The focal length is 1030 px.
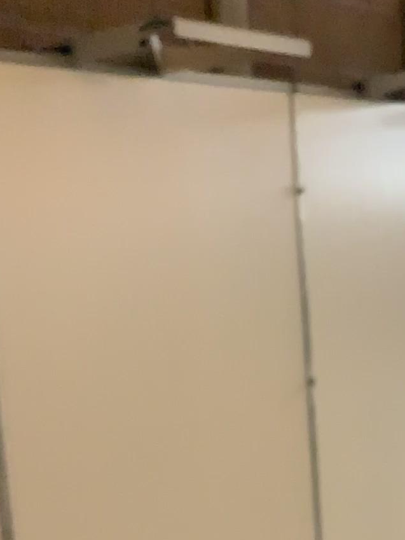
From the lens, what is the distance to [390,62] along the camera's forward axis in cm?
423

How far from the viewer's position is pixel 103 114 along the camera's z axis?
2.61 m

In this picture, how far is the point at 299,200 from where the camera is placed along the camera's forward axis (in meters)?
3.25

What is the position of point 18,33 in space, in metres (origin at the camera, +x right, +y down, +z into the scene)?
(-0.46, -0.59, 2.73)

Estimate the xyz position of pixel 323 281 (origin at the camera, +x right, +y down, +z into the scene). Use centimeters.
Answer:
(39, 4, 334)

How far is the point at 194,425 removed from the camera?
284 centimetres

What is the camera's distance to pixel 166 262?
2.76 m

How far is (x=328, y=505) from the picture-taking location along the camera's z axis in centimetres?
332

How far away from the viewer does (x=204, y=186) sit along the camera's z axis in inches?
114

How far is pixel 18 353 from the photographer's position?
2373 mm

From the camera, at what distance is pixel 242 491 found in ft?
9.82

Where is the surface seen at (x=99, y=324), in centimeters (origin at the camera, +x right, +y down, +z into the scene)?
(-25, 14, 257)
